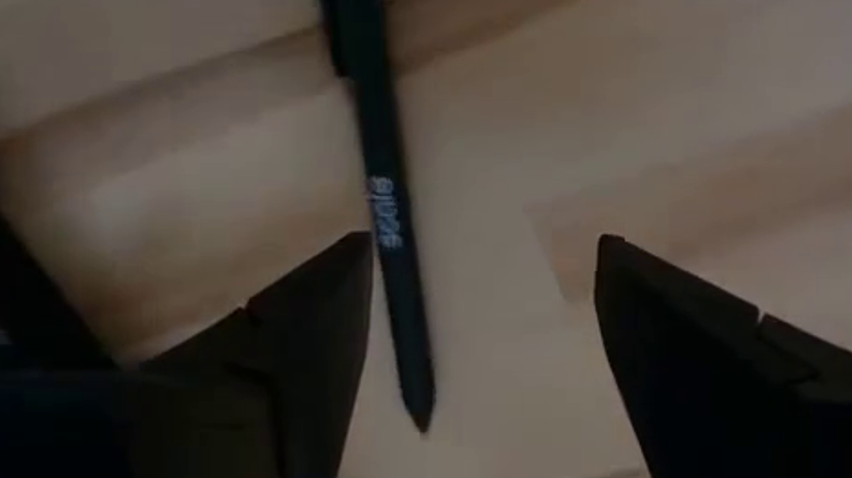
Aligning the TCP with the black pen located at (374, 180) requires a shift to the left.
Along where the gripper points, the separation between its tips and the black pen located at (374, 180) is 3.3cm.
